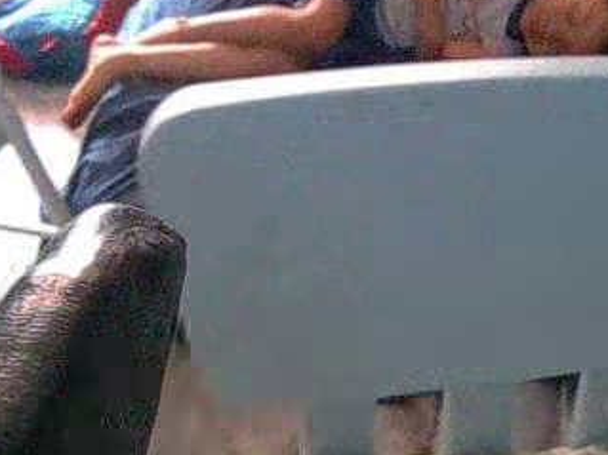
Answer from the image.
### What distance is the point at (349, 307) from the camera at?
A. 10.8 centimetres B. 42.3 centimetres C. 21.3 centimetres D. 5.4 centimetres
B

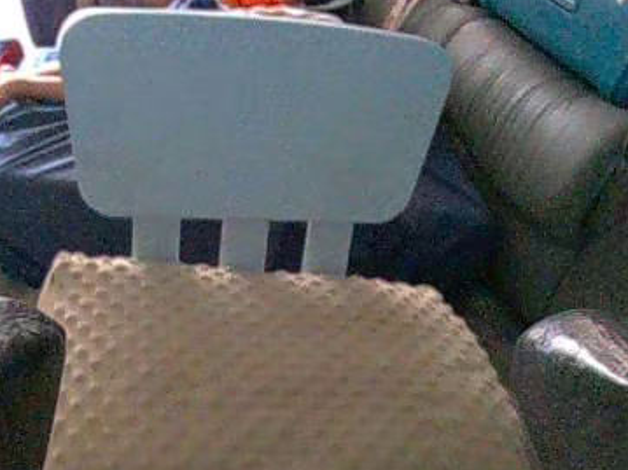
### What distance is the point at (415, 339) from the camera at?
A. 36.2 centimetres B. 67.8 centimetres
B

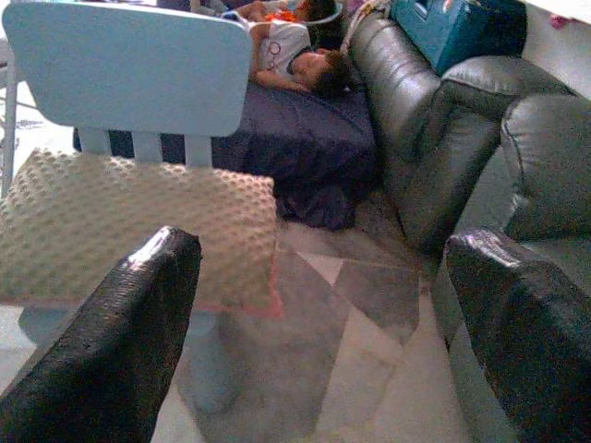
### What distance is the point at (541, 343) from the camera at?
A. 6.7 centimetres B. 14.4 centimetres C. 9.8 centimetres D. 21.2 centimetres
A

